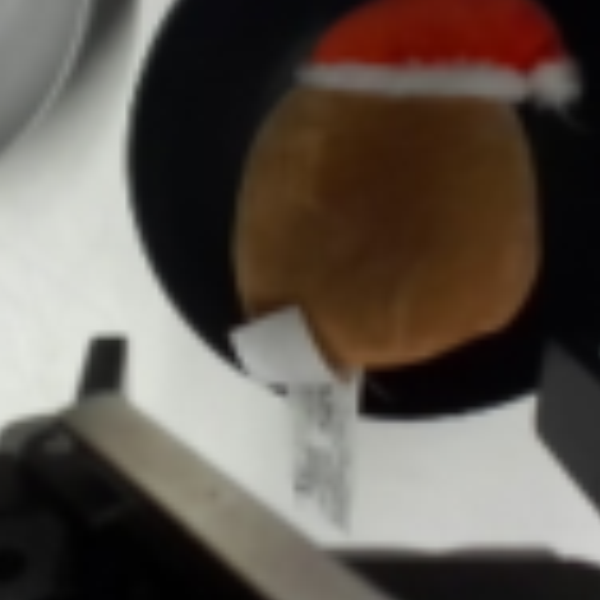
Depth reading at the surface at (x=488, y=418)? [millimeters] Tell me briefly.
338 millimeters or so.

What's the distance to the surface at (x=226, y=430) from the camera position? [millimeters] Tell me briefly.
340 millimeters.

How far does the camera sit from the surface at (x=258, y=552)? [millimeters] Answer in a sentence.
It's about 81 millimeters away.

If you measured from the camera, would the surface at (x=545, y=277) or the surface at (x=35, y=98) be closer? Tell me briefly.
The surface at (x=35, y=98).

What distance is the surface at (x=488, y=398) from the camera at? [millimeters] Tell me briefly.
278 millimeters.

